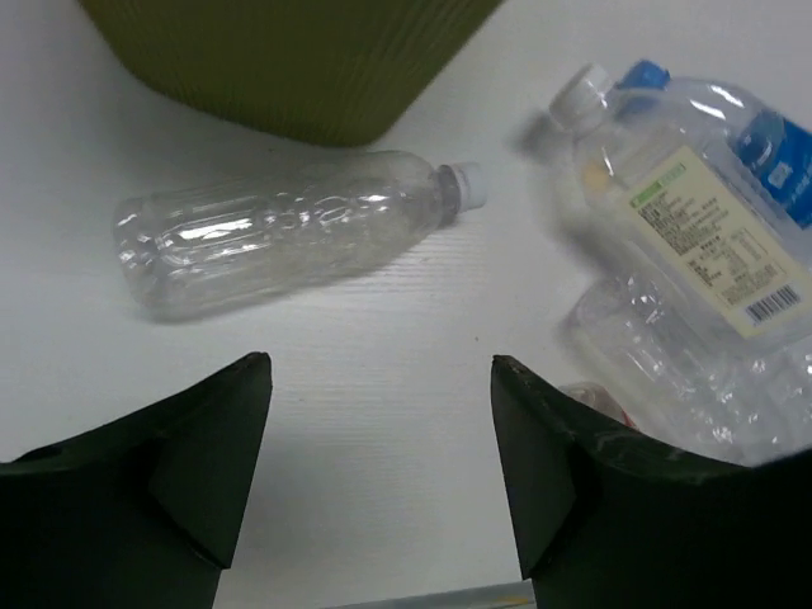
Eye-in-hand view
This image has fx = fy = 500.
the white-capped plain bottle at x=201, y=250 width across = 7.4 cm
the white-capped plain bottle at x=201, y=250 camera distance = 30.5 cm
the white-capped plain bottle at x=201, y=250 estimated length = 22.3 cm
